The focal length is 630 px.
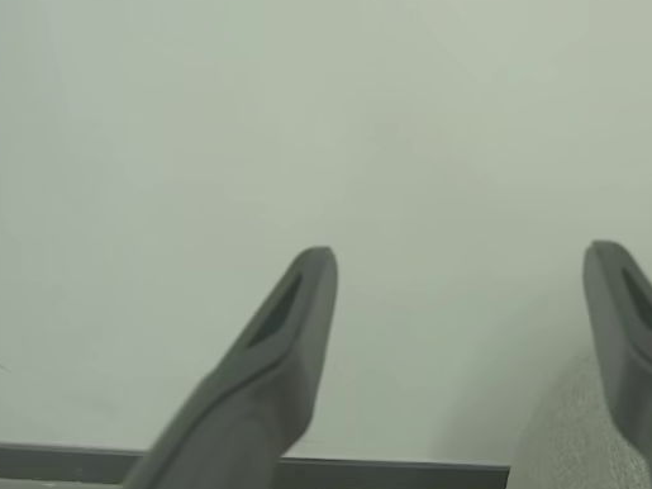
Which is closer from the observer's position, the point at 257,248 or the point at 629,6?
the point at 629,6

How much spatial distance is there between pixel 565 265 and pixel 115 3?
1.082 feet

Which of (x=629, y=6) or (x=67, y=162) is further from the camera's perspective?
(x=67, y=162)

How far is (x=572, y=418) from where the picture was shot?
10.60 inches

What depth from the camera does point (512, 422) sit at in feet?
1.67

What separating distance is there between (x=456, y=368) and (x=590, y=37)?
268 millimetres

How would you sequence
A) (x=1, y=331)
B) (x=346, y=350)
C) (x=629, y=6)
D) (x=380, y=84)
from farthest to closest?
1. (x=1, y=331)
2. (x=346, y=350)
3. (x=380, y=84)
4. (x=629, y=6)

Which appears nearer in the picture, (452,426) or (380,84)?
(380,84)

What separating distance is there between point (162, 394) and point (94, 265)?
134mm

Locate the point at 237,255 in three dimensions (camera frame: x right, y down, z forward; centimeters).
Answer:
(-6.1, 0.8, 47.1)

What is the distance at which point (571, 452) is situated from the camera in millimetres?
255

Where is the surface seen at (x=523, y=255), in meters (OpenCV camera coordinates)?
(0.138, 0.008, 0.421)

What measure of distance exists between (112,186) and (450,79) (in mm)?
246

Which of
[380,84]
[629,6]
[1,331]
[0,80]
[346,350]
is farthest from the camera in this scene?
[1,331]

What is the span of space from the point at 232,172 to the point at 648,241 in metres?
0.28

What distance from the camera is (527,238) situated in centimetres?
41.3

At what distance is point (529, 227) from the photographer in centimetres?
40.9

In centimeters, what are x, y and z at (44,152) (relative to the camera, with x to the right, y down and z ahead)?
(-18.7, -6.2, 45.7)

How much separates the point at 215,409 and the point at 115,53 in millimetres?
373

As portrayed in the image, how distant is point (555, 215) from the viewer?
400 millimetres

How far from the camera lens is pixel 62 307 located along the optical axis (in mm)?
533

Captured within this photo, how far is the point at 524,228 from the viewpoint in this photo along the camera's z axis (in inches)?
16.12

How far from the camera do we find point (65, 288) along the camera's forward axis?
20.53 inches
